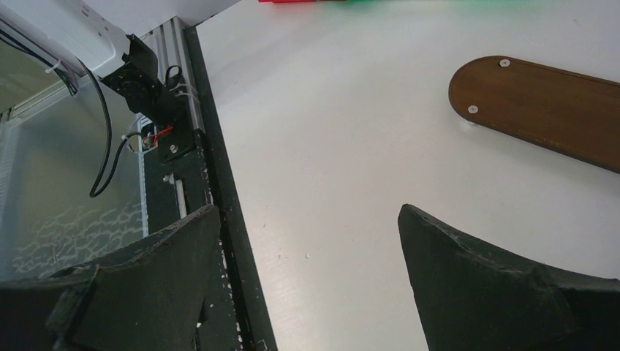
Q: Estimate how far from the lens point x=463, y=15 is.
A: Estimated at 18.8 inches.
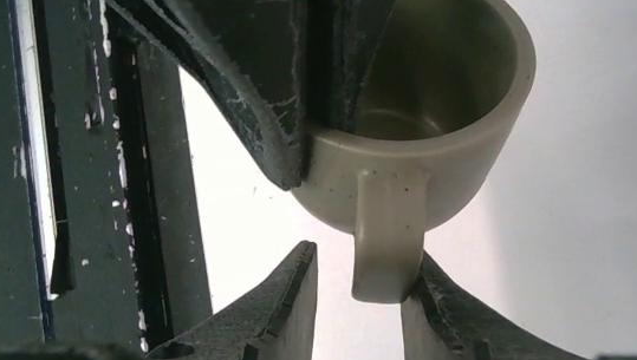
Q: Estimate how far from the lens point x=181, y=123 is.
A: Estimated at 12.1 inches.
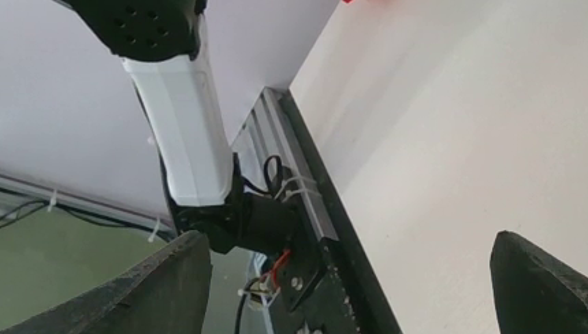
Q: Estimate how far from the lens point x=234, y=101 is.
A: Estimated at 36.8 inches.
